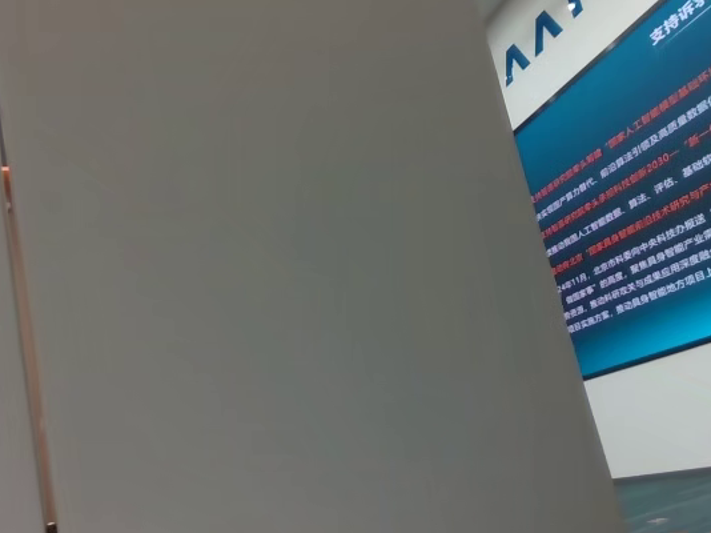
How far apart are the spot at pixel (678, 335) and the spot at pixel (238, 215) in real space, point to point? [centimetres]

504.4 cm.

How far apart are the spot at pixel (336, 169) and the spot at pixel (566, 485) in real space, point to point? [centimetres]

29.6 cm.

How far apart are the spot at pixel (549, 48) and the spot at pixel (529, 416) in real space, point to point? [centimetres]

554.8 cm.

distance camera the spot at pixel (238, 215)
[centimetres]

55.7 cm.

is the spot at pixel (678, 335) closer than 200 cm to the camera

No.

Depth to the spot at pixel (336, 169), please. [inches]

23.8 in.

